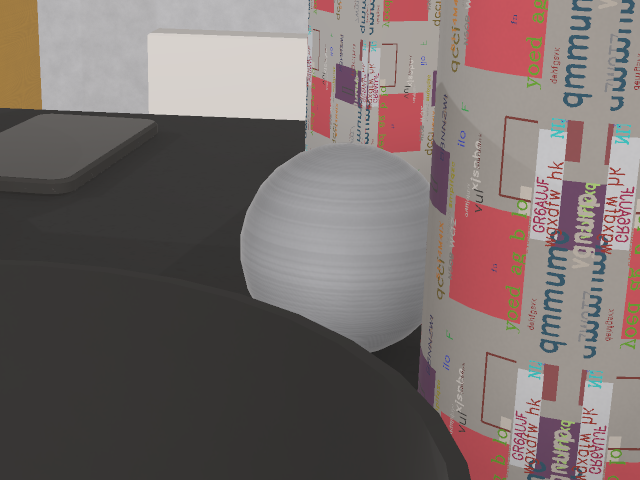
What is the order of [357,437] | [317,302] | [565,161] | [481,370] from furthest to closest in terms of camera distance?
1. [317,302]
2. [481,370]
3. [565,161]
4. [357,437]

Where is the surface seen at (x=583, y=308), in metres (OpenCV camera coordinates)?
(0.056, 0.015, 0.234)

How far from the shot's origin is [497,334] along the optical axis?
24.6cm

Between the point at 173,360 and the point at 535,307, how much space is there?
0.259 ft

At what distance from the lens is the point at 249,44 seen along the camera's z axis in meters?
1.825

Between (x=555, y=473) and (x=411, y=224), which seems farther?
(x=411, y=224)

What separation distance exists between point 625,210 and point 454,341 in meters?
0.053

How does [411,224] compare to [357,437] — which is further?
[411,224]

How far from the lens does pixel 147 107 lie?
3.918 meters

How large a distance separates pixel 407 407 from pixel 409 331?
0.555 ft

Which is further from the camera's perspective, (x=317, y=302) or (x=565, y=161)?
(x=317, y=302)

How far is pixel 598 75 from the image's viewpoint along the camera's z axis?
22.0cm

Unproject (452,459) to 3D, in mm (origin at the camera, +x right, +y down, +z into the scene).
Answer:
(18, 30, 152)

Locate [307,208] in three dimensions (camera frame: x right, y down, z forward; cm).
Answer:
(-0.4, -0.9, 31.8)

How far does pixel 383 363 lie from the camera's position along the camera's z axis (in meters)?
0.183

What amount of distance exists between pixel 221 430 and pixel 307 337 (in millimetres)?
29

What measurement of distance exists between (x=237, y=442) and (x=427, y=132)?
36.4 centimetres

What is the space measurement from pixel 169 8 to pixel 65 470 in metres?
3.706

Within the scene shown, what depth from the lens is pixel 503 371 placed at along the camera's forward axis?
24.7 cm

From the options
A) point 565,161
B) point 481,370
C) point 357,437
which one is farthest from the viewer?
point 481,370

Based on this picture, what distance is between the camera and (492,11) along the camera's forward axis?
0.231 metres

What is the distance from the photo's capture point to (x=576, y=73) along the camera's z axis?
0.727ft

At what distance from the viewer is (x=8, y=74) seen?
2728mm
